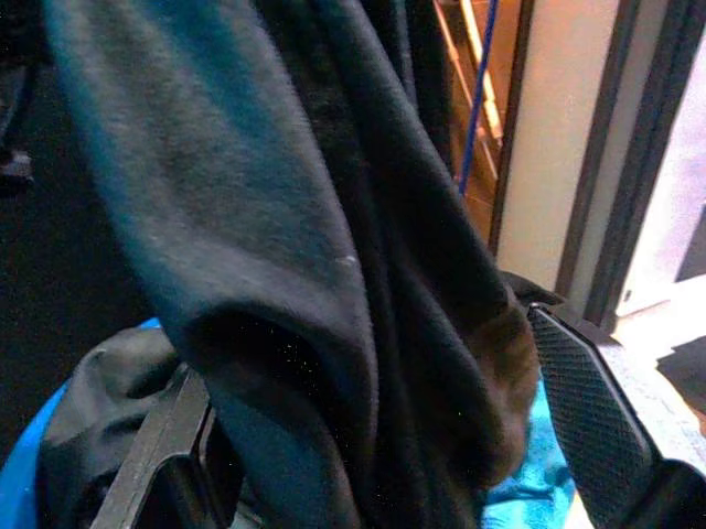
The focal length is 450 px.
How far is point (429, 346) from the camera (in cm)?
8.0
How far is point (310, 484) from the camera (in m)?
0.07
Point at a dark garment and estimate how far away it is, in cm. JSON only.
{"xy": [276, 241], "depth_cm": 6.1}
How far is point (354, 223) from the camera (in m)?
0.07
